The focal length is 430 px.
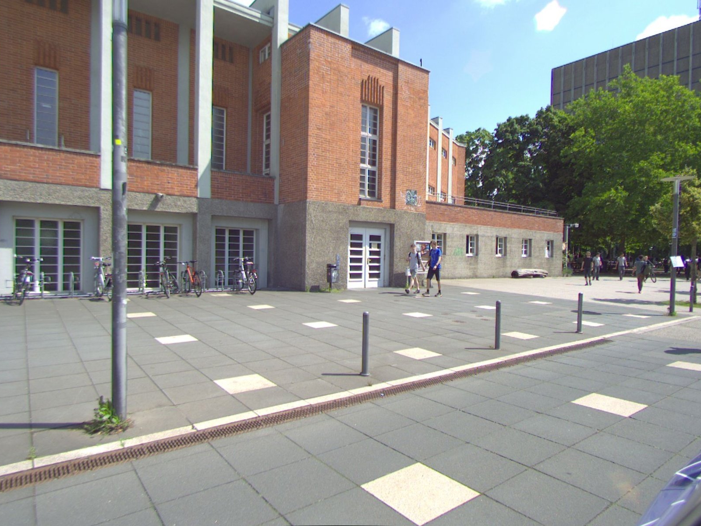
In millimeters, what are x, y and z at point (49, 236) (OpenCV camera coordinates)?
(-9111, -778, 12949)

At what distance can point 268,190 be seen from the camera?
53.7ft

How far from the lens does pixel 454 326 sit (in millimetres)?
9297

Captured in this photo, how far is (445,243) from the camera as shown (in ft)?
79.3

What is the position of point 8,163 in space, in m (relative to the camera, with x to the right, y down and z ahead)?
(-9.31, -2.59, 11.58)

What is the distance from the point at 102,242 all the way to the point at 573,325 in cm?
1310

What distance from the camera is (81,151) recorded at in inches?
580

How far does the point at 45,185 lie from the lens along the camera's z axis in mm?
12081

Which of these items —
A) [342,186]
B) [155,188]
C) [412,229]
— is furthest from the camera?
[412,229]

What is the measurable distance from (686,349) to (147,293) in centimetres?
1295

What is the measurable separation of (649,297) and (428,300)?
9.87 metres

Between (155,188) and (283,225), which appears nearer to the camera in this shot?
(155,188)

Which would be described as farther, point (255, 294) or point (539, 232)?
point (539, 232)

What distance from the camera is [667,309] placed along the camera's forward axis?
13338mm

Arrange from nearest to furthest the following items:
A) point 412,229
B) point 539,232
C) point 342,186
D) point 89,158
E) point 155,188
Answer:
1. point 89,158
2. point 155,188
3. point 342,186
4. point 412,229
5. point 539,232

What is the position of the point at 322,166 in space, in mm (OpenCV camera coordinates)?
(-991, -3313, 15442)

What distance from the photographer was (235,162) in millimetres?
18221

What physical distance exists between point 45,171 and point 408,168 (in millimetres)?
12554

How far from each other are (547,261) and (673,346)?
24123 millimetres

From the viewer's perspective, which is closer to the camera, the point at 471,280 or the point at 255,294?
the point at 255,294

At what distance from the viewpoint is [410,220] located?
18.2m

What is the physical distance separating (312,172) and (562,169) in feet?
125

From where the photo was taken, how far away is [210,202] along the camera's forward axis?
15071 millimetres
